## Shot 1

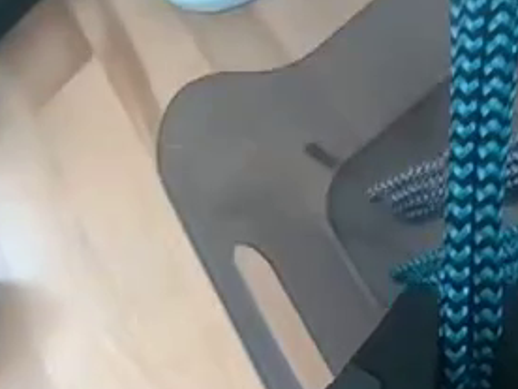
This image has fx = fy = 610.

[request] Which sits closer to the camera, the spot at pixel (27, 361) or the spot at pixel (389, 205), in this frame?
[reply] the spot at pixel (389, 205)
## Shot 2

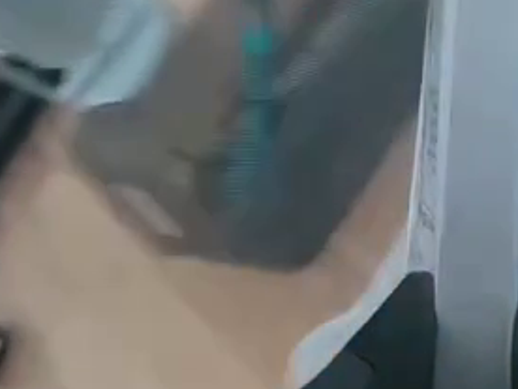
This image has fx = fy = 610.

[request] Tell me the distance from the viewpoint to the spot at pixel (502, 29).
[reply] approximately 0.070m
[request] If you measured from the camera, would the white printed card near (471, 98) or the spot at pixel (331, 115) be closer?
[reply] the white printed card near (471, 98)
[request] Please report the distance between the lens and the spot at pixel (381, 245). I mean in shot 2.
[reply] approximately 0.309m
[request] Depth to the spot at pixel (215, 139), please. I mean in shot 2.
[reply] approximately 0.412m
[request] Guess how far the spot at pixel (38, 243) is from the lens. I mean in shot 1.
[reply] approximately 0.321m
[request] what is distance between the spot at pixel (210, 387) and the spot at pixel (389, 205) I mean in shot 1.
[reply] approximately 0.102m
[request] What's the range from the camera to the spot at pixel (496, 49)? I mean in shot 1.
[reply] approximately 0.073m
